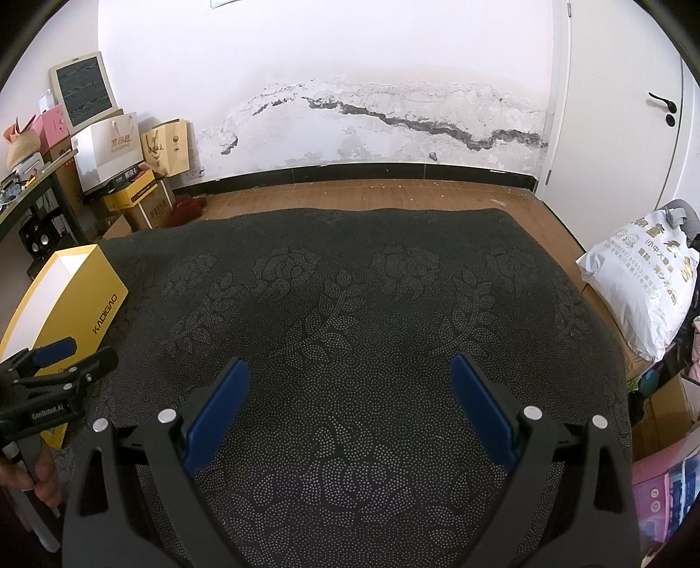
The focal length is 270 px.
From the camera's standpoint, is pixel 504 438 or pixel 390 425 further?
pixel 390 425

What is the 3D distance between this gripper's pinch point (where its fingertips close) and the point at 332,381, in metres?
0.126

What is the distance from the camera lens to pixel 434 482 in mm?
168

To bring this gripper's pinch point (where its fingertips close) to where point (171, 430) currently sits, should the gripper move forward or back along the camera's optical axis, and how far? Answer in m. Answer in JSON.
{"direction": "back", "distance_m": 0.072}

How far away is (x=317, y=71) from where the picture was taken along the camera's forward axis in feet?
3.479

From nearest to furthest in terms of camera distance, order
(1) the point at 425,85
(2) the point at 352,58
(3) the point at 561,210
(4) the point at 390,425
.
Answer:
(4) the point at 390,425, (2) the point at 352,58, (1) the point at 425,85, (3) the point at 561,210

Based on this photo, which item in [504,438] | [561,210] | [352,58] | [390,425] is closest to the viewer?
[504,438]

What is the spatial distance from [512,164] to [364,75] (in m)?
1.060

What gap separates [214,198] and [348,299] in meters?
1.620

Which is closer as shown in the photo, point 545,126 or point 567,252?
point 567,252

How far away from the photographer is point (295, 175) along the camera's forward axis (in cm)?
150.2

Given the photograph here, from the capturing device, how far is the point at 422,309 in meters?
0.295

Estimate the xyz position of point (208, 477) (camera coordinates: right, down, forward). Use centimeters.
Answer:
(-13.1, 17.4, 16.8)

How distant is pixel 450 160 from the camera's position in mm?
1412

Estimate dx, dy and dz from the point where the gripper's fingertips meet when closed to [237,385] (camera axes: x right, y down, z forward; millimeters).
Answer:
(-49, 5, -30)

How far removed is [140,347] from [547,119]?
2056 millimetres

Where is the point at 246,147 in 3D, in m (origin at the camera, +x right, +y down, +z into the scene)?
(-0.638, -0.832, 1.355)

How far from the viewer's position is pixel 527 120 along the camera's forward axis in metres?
1.145

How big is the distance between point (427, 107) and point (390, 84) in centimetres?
24.3

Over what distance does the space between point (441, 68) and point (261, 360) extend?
1.565 metres

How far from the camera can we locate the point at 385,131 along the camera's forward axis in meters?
1.315

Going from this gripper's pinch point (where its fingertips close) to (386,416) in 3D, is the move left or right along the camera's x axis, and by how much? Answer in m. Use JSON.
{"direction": "right", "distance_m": 0.028}

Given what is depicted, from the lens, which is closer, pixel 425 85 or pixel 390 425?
pixel 390 425

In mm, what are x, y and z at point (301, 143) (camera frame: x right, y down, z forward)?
(-299, -824, 1366)

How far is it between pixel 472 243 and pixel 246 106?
1.465 m

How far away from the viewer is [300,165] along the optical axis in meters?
1.463

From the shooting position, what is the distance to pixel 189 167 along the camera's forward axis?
1311 mm
